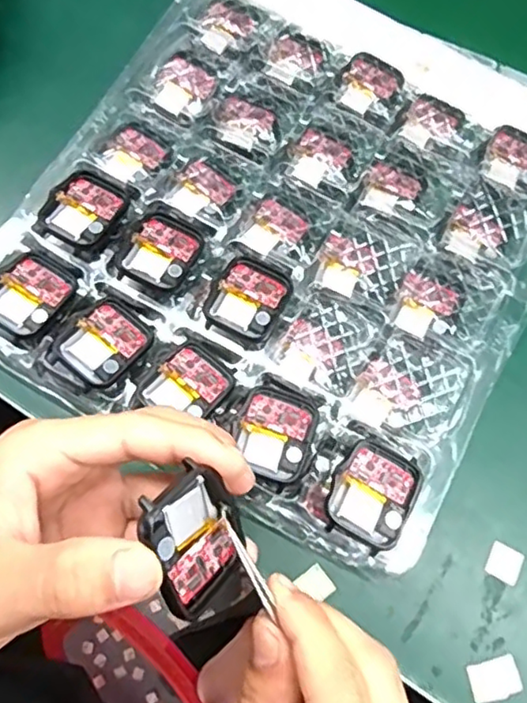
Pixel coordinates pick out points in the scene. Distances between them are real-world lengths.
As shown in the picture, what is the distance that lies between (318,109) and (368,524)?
0.786 ft

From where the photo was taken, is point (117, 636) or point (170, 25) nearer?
point (170, 25)

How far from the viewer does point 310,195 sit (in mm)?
348

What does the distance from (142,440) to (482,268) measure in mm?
212

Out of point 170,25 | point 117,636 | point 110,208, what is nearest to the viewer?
point 110,208

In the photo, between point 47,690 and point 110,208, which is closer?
point 110,208

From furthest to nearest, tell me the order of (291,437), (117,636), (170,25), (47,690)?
1. (117,636)
2. (47,690)
3. (170,25)
4. (291,437)

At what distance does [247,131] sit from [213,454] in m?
0.220

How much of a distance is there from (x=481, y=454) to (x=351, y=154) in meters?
0.185

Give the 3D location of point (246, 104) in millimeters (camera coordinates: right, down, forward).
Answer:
(-10, -152, 363)

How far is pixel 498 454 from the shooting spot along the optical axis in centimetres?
32.3

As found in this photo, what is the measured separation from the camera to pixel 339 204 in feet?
1.131

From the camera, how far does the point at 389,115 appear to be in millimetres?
361

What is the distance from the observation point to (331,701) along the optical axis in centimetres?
19.7

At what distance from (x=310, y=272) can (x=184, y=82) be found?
14.6 centimetres

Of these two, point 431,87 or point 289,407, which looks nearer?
point 289,407

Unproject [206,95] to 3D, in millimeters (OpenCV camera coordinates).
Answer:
(-35, -159, 366)

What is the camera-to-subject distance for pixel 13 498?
0.720ft

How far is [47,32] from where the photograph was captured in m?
0.394

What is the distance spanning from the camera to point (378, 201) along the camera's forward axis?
344 millimetres

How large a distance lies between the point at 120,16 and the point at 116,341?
0.235 m

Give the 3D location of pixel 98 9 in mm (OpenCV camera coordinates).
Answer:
(-111, -229, 395)

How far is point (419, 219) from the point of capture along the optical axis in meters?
0.341
